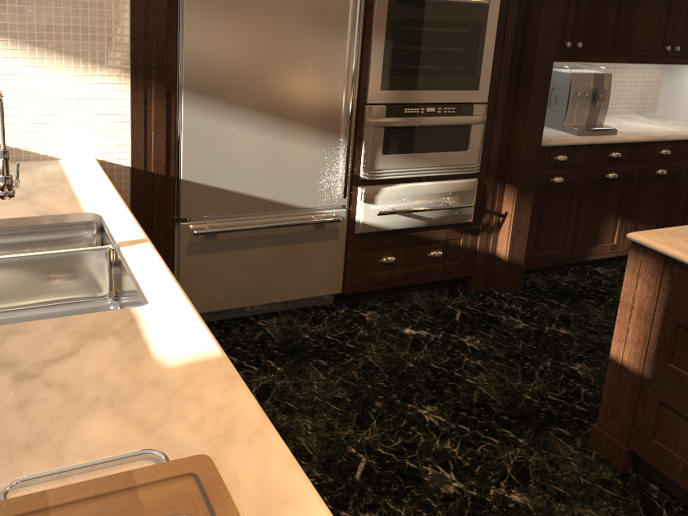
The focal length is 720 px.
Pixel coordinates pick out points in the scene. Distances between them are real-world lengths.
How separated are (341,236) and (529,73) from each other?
137cm

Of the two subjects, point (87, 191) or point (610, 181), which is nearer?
point (87, 191)

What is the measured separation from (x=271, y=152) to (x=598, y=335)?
200cm

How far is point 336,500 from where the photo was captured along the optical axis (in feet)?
8.47

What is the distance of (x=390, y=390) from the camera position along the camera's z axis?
128 inches

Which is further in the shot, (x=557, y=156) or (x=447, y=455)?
(x=557, y=156)

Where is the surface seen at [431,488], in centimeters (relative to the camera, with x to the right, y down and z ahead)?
(31, 81, 267)

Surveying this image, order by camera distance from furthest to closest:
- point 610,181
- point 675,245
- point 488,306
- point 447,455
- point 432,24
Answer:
point 610,181 → point 488,306 → point 432,24 → point 447,455 → point 675,245

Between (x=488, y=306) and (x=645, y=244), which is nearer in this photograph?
(x=645, y=244)

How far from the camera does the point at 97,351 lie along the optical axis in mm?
1580

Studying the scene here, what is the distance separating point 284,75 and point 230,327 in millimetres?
1291

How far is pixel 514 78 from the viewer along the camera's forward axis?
3.93 m

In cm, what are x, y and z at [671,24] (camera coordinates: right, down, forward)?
(220, -156, 469)

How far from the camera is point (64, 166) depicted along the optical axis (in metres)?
2.90

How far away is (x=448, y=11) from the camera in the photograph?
3577 millimetres

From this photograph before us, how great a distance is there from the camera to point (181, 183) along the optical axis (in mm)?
3274

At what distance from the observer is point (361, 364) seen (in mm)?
3443

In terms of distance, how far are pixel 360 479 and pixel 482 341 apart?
51.3 inches

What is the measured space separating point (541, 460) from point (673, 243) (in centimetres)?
97

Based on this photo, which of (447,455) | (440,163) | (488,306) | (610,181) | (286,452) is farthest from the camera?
(610,181)

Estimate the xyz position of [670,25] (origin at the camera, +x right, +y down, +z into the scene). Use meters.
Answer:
(2.19, -1.55, 4.69)

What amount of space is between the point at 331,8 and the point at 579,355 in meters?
2.11

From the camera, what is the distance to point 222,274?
354cm
